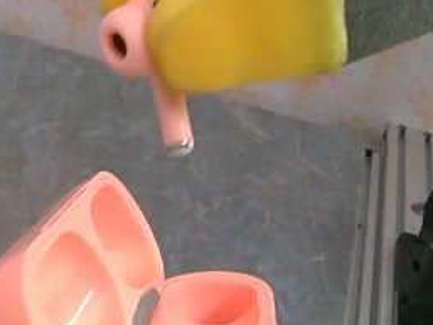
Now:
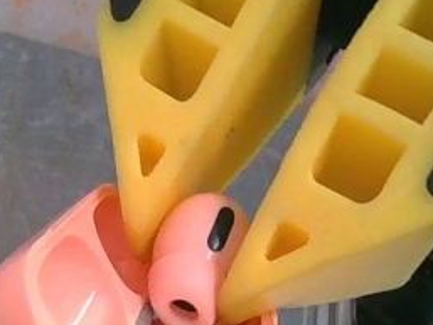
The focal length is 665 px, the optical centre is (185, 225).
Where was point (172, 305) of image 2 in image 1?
moved
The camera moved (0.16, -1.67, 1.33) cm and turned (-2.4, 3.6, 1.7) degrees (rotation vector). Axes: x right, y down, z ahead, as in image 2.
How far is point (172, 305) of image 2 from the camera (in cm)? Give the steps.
Same point in image 1: it moved, so can't triangulate
Depth by eye: about 9.7 cm
